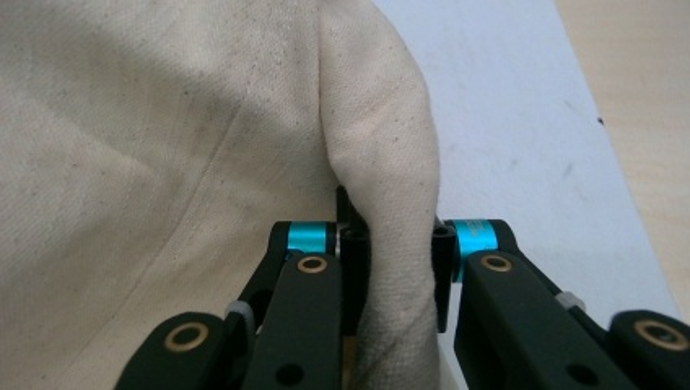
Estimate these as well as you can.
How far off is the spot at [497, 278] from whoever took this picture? 6.8 centimetres
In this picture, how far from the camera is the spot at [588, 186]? 14.7 centimetres
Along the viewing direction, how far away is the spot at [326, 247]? 8.7 centimetres
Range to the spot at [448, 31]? 21.4 centimetres
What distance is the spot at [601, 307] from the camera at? 11.9 centimetres
